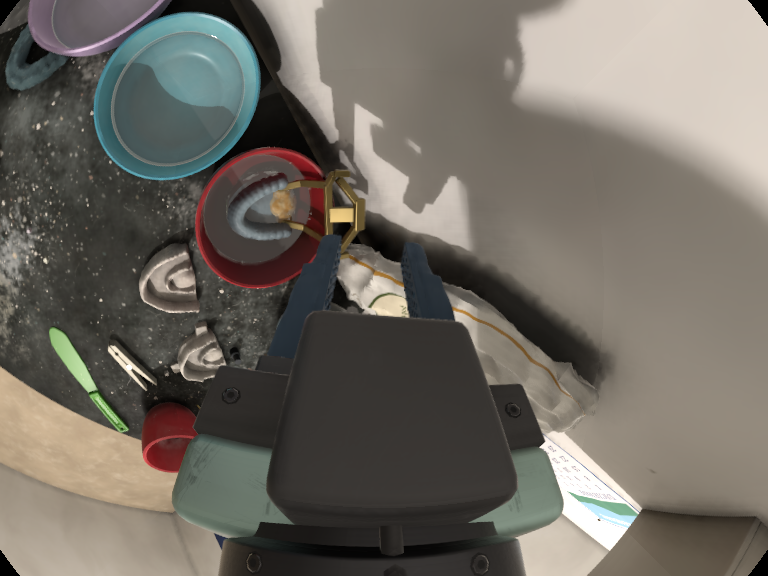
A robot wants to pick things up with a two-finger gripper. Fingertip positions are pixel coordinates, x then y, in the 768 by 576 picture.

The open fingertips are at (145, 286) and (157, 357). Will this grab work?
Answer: No

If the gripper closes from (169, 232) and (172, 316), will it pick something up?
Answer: Yes

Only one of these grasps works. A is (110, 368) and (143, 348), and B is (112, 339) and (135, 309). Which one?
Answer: A

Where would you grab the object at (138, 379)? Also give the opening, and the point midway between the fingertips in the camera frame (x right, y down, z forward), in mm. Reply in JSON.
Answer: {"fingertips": [[119, 371], [144, 356]], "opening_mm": 38, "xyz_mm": [-261, 79, 198]}

